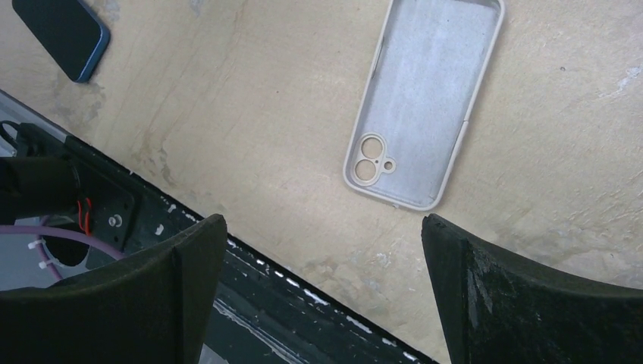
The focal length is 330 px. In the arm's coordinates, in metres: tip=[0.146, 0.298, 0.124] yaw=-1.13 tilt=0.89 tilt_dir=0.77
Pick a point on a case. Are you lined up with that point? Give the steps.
Case: at (424, 99)
Going straight down, the gripper lands at: (379, 198)
Offset right in the image ≈ 0.031 m
Offset up in the image ≈ 0.073 m
Image right, in the arm's axes = (cos(yaw), sin(yaw)) = (cos(-1.13), sin(-1.13)) = (0.427, -0.904)
Image up, in the arm's axes = (-sin(yaw), cos(yaw)) = (0.904, 0.427)
Move = offset right × image right + offset up × image up = 0.031 × (0.427, -0.904) + 0.073 × (0.904, 0.427) = (0.079, 0.003) m
Goal = tip + move = (0.146, 0.298) + (0.079, 0.003) = (0.225, 0.301) m
Distance to move = √(0.079² + 0.003²) = 0.079 m
Lined up (within 0.02 m)? 0.079 ≥ 0.02, so no
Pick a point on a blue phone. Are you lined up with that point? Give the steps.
Blue phone: at (63, 34)
Going straight down, the gripper lands at: (379, 198)
Offset right in the image ≈ -0.343 m
Offset up in the image ≈ 0.166 m
Image right, in the arm's axes = (cos(yaw), sin(yaw)) = (cos(-1.13), sin(-1.13)) = (0.427, -0.904)
Image up, in the arm's axes = (-sin(yaw), cos(yaw)) = (0.904, 0.427)
Move = offset right × image right + offset up × image up = -0.343 × (0.427, -0.904) + 0.166 × (0.904, 0.427) = (0.004, 0.381) m
Goal = tip + move = (0.146, 0.298) + (0.004, 0.381) = (0.150, 0.679) m
Distance to move = √(0.004² + 0.381²) = 0.381 m
Lined up (within 0.02 m)? 0.381 ≥ 0.02, so no
